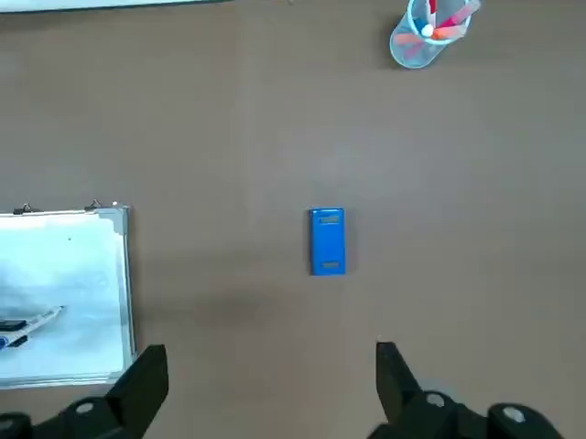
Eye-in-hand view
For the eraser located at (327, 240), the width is 2.3 inches.
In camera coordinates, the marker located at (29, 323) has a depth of 22.4 inches.
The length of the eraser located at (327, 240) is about 4.3 inches.
